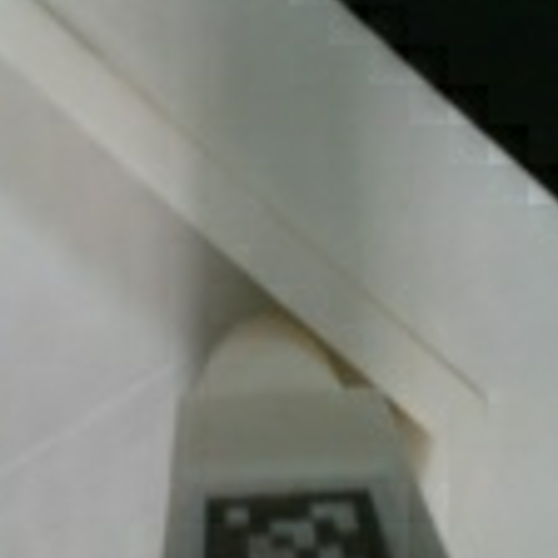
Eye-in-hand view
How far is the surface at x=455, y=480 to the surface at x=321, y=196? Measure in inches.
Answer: 1.3 inches
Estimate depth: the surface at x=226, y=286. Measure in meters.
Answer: 0.148 meters
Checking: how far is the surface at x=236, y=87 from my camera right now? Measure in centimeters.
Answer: 12.1 centimeters
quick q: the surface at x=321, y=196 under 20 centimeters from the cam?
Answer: yep
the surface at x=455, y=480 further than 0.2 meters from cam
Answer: nope
